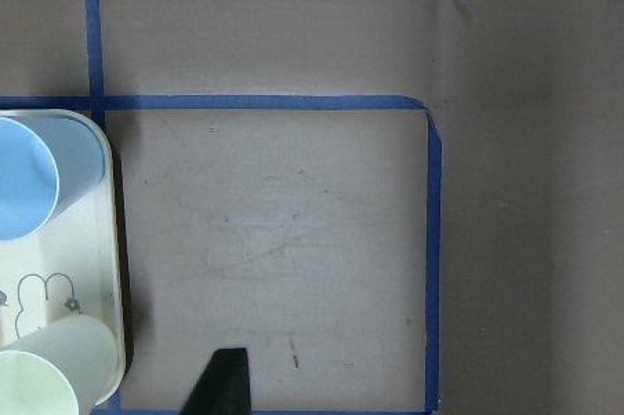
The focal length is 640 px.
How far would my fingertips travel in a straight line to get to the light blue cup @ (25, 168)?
My estimate: 405 mm.

